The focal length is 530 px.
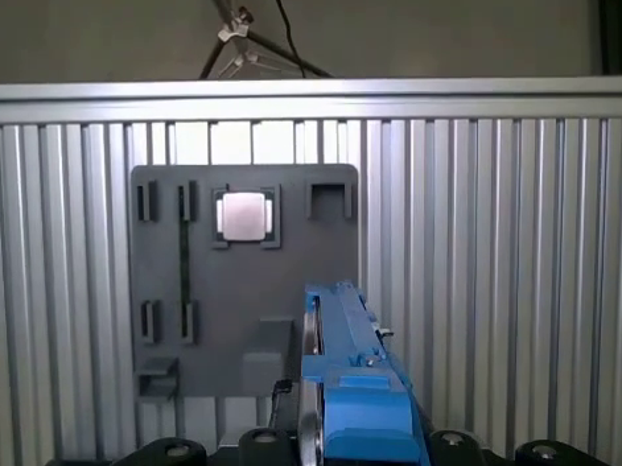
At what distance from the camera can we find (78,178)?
47.7 centimetres

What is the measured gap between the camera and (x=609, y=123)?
0.49 metres

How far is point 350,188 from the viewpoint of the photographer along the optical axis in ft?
1.54

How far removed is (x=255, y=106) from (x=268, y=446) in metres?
0.41

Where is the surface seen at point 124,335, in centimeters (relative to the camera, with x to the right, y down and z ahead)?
(-17.3, 9.6, 48.0)

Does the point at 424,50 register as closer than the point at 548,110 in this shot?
No

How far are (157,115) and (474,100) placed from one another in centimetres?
29.1

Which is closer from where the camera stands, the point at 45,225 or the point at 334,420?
the point at 334,420

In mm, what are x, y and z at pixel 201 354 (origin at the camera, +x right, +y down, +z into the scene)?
(-101, 113, 479)

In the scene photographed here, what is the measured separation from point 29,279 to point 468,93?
44.0 centimetres

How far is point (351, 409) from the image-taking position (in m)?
0.11

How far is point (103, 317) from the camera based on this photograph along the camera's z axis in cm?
48.0

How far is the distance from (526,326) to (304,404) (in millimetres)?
420

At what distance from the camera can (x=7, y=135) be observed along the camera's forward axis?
0.47 meters

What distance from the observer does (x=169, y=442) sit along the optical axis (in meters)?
0.11

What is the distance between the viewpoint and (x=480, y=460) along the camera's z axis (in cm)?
10.3

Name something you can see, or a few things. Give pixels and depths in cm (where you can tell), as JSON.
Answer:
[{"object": "disk", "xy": [336, 359]}, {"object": "blue bracket", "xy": [371, 421], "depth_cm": 11.0}]

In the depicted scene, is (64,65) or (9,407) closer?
(9,407)
